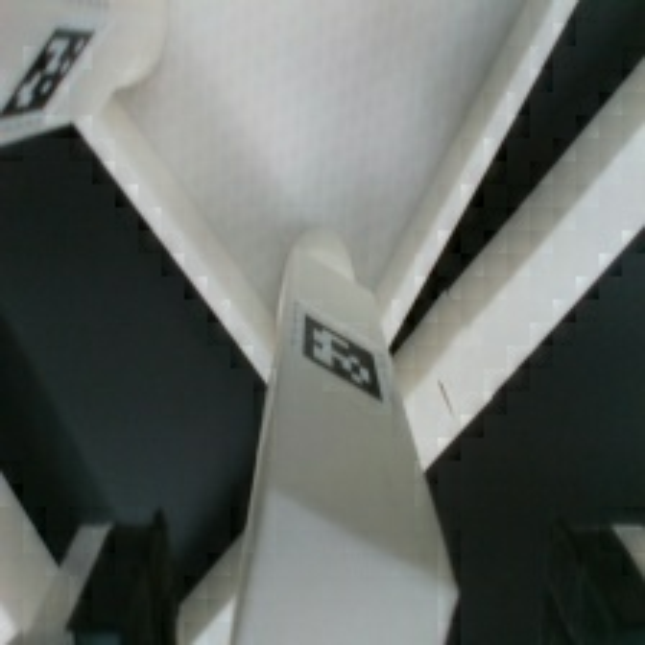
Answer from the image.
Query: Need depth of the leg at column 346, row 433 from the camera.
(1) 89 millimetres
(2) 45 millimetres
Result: 1
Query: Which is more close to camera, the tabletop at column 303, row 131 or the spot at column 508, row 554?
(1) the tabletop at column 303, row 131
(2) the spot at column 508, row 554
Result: 1
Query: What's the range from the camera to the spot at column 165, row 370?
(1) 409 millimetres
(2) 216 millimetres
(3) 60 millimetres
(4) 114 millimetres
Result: 2
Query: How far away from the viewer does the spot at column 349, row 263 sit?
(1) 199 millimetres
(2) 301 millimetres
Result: 1
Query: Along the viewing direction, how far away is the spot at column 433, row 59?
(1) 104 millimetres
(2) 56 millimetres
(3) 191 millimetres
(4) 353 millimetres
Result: 3
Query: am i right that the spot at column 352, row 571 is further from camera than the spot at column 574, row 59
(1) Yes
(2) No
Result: 2
